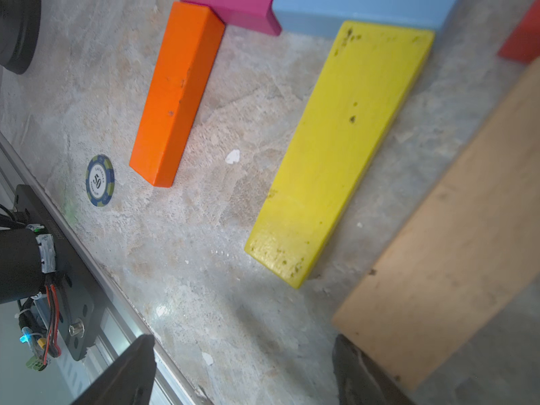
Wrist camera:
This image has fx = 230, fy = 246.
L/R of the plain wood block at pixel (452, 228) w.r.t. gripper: Right.
